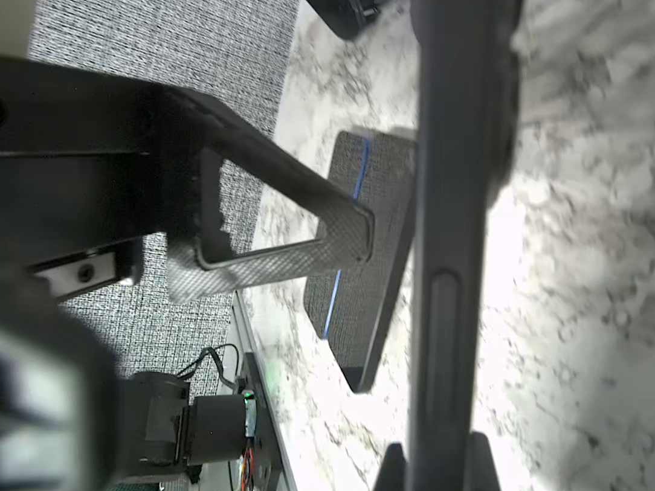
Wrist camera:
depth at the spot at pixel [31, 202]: 0.124m
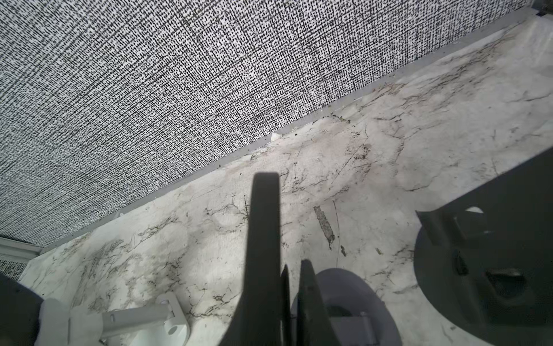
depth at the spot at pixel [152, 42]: 0.251m
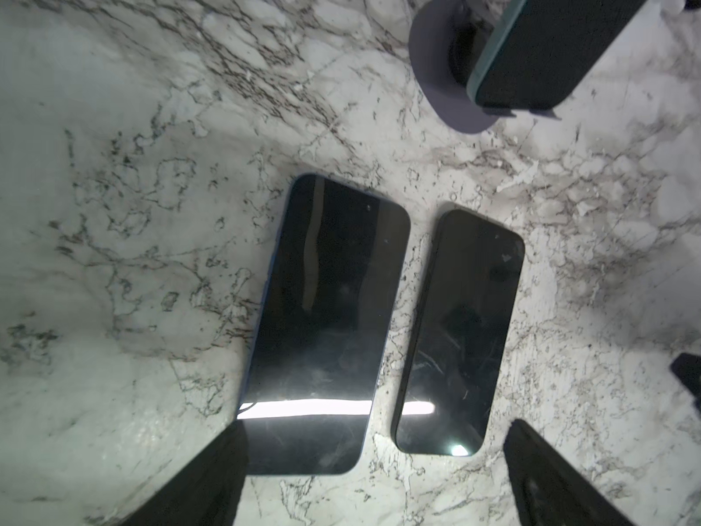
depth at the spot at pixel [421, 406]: 0.177m
